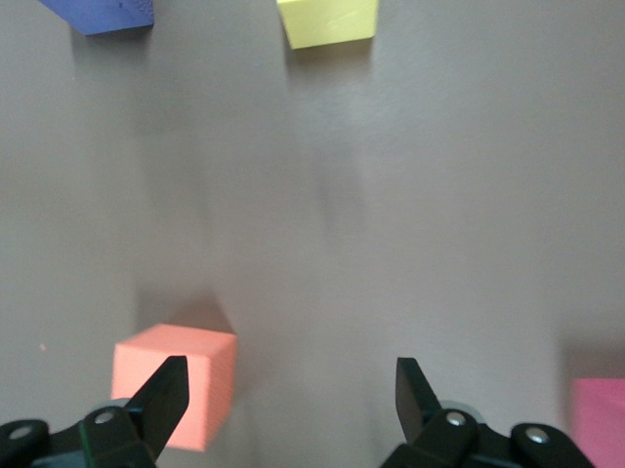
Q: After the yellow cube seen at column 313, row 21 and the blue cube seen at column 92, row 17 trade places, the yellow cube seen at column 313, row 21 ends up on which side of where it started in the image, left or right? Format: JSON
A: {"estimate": "left"}
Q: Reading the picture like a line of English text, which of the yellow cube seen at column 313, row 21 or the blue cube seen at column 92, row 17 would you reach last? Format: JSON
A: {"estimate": "the yellow cube"}
